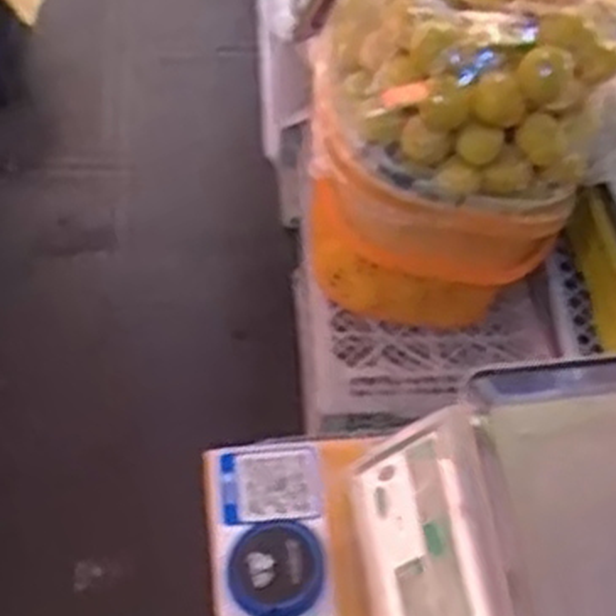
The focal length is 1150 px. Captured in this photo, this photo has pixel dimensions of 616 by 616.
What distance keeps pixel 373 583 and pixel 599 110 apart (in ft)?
2.198

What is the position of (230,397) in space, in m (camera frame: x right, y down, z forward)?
(-0.115, 0.135, 1.725)

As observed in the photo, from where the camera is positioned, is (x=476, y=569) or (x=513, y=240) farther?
(x=513, y=240)

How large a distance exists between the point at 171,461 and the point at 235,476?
76.0cm

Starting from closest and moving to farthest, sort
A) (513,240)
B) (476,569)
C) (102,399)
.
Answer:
(476,569), (513,240), (102,399)

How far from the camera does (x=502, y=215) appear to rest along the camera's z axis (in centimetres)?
122.9

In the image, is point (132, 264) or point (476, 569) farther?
point (132, 264)

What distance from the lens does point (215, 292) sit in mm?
1861

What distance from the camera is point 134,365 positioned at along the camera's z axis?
1786 millimetres

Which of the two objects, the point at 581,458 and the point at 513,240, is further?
the point at 513,240

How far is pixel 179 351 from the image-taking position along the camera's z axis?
1.800m

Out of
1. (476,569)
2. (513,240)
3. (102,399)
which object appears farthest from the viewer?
(102,399)

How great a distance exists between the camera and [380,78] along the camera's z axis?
47.35 inches

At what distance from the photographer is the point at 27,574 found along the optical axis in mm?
1512

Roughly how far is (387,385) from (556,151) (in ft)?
1.162

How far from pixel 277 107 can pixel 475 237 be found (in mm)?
470

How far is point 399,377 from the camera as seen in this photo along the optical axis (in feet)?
4.620

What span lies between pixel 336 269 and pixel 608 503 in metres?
0.612

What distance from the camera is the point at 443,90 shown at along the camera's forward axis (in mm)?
1149

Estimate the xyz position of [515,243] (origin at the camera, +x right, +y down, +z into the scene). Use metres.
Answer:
(0.231, -0.071, 1.271)

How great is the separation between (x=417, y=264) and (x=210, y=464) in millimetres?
471

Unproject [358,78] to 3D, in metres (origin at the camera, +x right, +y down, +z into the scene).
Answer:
(0.054, -0.236, 1.222)

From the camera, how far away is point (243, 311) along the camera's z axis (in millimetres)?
1836
